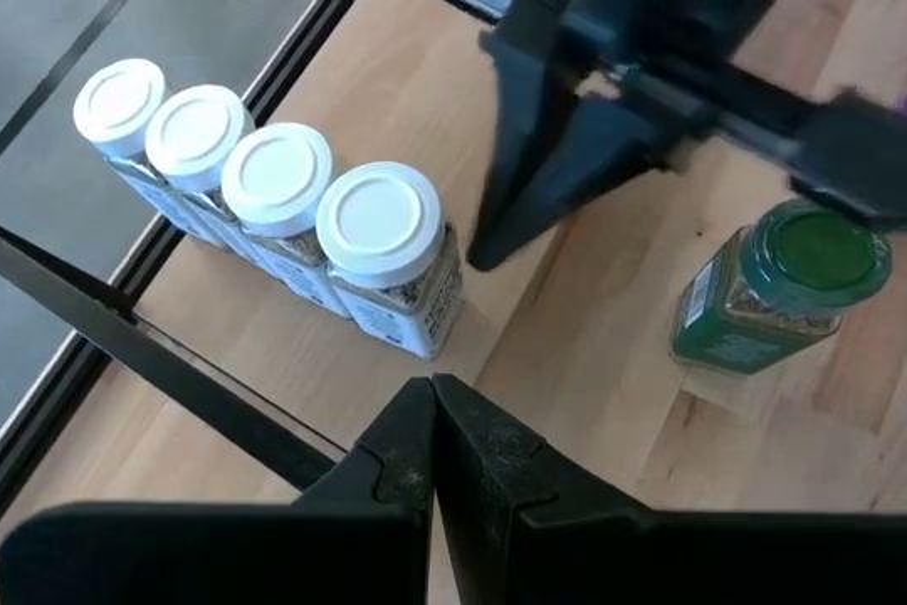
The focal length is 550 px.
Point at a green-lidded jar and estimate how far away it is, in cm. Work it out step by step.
Pixel: (802, 263)
Edge pixels: (728, 242), (820, 340)
Size in the image = √((820 - 728)² + (340 - 242)²) = 134 px
Physical size ≈ 5.1 cm
Distance from the camera = focal length · physical size / size in the image = 550 · 5.1 / 134 = 20.9 cm
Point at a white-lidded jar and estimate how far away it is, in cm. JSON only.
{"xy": [388, 236], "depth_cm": 18.4}
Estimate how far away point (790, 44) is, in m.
0.346
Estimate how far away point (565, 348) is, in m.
0.309
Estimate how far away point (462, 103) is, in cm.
32.7
